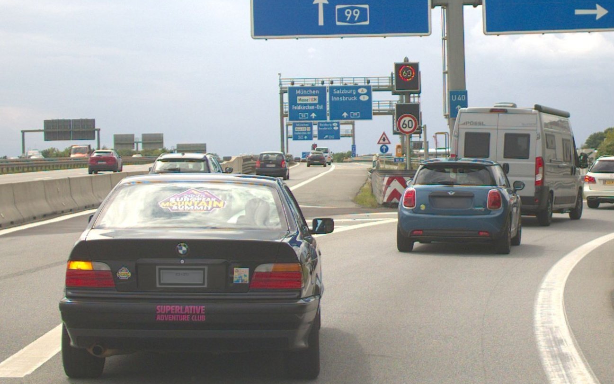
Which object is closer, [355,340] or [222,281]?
[222,281]

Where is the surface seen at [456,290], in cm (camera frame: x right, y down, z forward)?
(165, 108, 1792)

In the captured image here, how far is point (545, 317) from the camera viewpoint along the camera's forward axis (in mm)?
14744

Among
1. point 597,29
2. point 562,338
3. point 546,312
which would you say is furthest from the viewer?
point 597,29

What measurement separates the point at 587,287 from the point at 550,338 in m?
5.41

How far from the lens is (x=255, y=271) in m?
9.74

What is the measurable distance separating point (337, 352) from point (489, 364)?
4.00 ft

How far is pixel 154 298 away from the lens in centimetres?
977

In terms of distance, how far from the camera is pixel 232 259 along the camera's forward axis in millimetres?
9718

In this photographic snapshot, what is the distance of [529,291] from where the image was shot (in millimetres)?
17677

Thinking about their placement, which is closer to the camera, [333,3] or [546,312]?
[546,312]

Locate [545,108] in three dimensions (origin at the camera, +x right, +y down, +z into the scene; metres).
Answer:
(4.97, -1.72, 33.71)

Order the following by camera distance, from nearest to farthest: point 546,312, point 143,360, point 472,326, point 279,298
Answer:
point 279,298, point 143,360, point 472,326, point 546,312

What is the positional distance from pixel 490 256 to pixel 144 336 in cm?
1442

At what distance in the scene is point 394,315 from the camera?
1505 cm

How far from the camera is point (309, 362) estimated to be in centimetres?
1024

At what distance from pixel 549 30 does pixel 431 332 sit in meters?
39.2

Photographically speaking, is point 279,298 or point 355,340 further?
point 355,340

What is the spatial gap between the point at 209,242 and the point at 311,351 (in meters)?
0.98

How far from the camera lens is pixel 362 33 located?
170 feet

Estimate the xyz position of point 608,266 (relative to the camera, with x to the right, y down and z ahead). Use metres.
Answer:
(4.03, 1.00, 21.66)

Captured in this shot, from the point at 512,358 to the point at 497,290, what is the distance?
5.76 metres

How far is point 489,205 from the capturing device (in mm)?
23954
